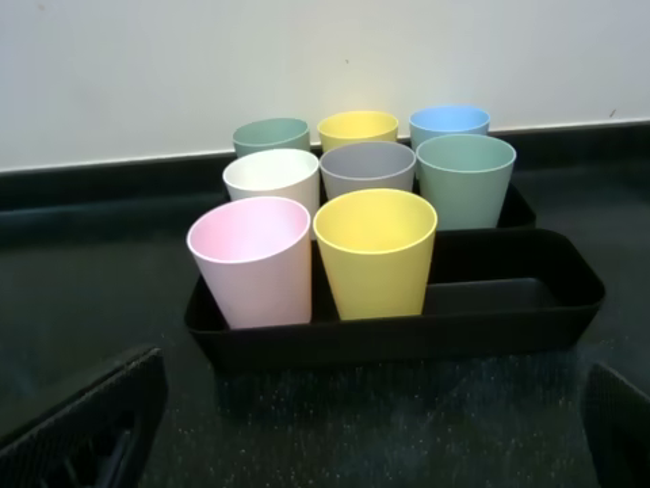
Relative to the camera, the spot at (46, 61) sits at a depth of 464 millimetres.
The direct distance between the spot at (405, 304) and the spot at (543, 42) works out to 330 millimetres.
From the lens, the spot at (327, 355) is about 278 millimetres away.
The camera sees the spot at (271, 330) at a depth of 262 millimetres.
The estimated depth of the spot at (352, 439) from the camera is 242 millimetres.
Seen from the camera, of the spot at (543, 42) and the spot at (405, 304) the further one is the spot at (543, 42).
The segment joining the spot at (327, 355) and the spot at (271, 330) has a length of 41 millimetres.
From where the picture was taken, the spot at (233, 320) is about 282 millimetres away.
